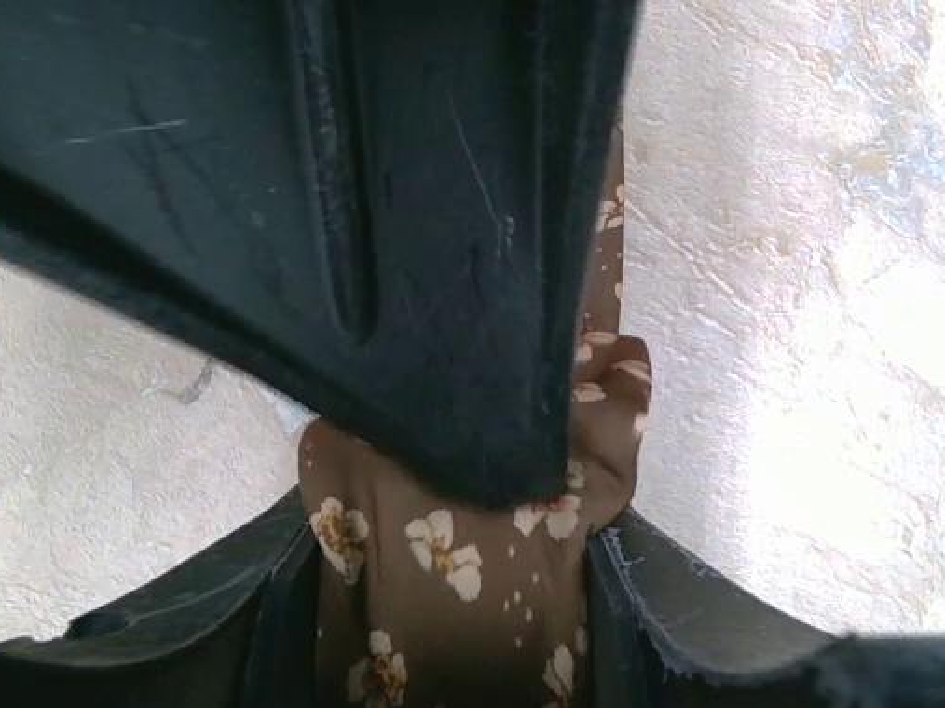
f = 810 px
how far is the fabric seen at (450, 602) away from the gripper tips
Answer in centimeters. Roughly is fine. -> 5
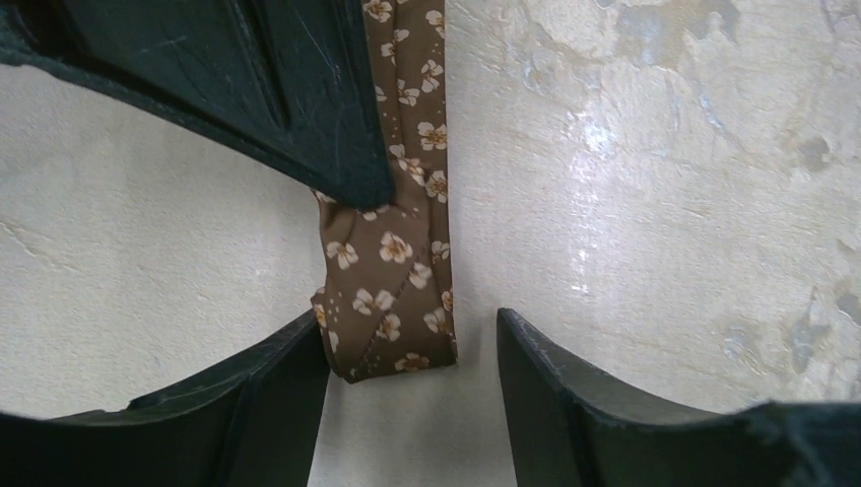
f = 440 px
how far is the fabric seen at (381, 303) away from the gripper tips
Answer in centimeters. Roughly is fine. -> 3
